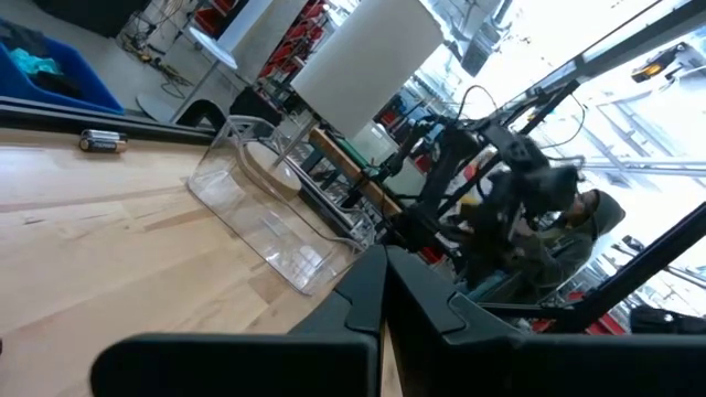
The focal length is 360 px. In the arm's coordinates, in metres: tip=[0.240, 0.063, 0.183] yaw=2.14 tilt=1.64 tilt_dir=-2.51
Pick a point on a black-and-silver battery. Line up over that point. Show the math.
Black-and-silver battery: at (99, 141)
Going straight down, the gripper lands: below the picture
Error right in the picture ≈ -0.220 m
Error up in the picture ≈ 0.281 m
Picture right, in the arm's axes = (cos(yaw), sin(yaw)) = (cos(2.14), sin(2.14)) = (-0.539, 0.842)
Picture up, in the arm's axes = (-sin(yaw), cos(yaw)) = (-0.842, -0.539)
Move = error right × picture right + error up × picture up = -0.220 × (-0.539, 0.842) + 0.281 × (-0.842, -0.539) = (-0.118, -0.337) m
Goal = tip + move = (0.240, 0.063) + (-0.118, -0.337) = (0.122, -0.274) m
Distance to move = √((-0.118)² + (-0.337)²) = 0.357 m
Lined up to begin with (within 0.02 m)? 0.357 ≥ 0.02, so no
